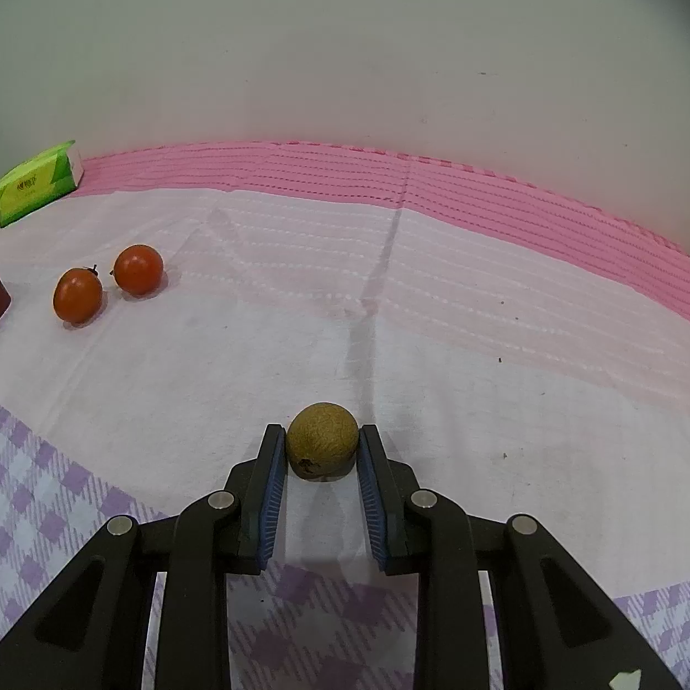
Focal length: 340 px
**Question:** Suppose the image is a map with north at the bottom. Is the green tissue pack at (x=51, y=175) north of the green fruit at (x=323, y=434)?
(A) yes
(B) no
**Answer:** B

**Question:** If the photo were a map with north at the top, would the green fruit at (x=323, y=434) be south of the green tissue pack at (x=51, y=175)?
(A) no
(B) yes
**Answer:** B

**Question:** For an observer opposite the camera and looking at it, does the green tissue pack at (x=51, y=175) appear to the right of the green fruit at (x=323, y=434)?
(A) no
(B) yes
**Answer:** B

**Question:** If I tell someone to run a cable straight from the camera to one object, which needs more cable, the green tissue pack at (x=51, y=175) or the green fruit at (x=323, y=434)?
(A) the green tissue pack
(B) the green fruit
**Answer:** A

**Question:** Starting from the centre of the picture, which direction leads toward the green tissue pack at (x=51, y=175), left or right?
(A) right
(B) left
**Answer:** B

